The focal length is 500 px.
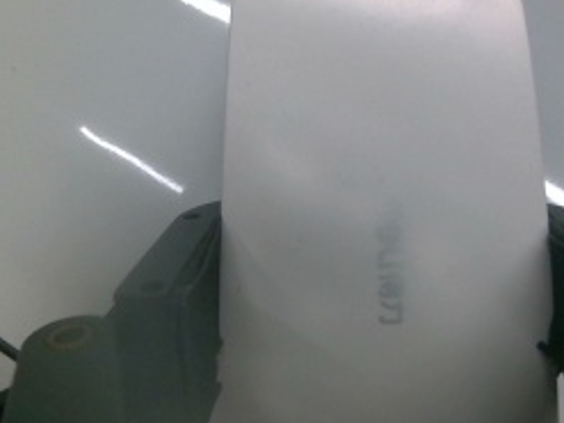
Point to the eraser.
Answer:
[382,161]

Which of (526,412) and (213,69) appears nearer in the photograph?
(526,412)

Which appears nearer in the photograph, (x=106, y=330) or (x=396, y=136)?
(x=106, y=330)

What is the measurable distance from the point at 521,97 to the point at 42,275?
0.129 meters

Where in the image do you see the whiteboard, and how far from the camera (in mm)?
[23,44], 151 mm

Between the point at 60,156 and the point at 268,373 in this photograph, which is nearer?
the point at 268,373

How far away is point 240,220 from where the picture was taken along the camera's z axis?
0.087 m

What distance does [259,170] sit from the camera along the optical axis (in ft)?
0.287

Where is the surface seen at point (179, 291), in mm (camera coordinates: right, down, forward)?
(-14, 11, 70)

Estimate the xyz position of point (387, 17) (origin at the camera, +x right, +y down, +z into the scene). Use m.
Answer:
(0.020, -0.036, 0.091)

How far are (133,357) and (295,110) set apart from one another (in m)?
0.048

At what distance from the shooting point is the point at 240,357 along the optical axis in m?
0.084

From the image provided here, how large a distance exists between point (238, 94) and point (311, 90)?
0.013m

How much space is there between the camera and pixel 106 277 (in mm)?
141

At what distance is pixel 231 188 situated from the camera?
0.088 m

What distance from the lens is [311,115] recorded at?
88 millimetres

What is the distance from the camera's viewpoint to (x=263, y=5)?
94 mm

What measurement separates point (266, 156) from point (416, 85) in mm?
30

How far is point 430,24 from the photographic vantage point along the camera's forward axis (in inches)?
3.53
